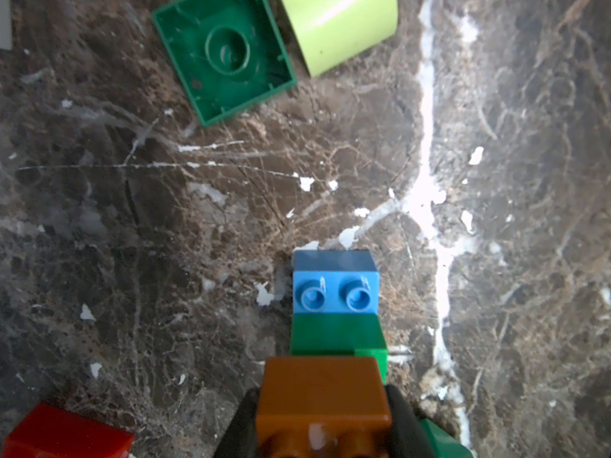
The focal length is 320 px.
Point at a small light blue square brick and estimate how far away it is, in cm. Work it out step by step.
Location: (337, 278)
Edges: (293, 282), (379, 282)
Apparent size = 379 - 293 = 86 px
Physical size: about 3.2 cm
Depth = focal length * physical size / apparent size = 320 * 3.2 / 86 = 11.9 cm
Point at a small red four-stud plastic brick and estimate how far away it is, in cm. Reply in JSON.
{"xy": [64, 454], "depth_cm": 14.1}
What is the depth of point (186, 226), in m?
0.131
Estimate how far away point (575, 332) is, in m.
0.145
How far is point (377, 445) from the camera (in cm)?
7.7
